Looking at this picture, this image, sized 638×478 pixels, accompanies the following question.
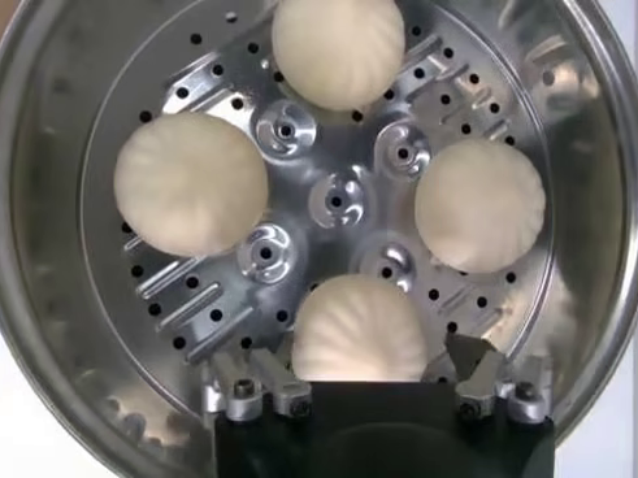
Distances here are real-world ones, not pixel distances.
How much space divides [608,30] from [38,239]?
0.282 metres

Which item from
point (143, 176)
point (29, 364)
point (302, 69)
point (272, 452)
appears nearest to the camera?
point (272, 452)

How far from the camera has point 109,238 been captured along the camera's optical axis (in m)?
0.242

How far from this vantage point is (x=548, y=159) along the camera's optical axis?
9.70 inches

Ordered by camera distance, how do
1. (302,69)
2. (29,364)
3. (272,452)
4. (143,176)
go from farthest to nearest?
1. (302,69)
2. (143,176)
3. (29,364)
4. (272,452)

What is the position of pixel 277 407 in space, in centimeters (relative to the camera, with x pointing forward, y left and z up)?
(14.7, 1.4, -5.7)

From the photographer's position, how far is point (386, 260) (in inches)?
10.05

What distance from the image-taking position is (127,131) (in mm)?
249

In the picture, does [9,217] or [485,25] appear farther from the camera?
[485,25]

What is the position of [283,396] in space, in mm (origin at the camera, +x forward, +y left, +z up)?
(145, 12, -53)

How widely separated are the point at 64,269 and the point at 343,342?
13.9 centimetres

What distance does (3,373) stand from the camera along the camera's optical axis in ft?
1.237

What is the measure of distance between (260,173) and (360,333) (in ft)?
0.316

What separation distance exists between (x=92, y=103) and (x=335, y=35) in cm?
13.5

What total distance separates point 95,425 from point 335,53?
20.0 cm

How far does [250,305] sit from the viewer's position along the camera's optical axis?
9.71 inches

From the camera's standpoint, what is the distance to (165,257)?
24.4 centimetres

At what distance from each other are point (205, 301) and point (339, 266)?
7.8 centimetres

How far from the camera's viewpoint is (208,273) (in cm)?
24.6

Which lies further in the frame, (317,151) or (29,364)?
(317,151)

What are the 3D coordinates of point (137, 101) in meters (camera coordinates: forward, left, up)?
(0.251, 0.102, 0.077)

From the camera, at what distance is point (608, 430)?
0.396m
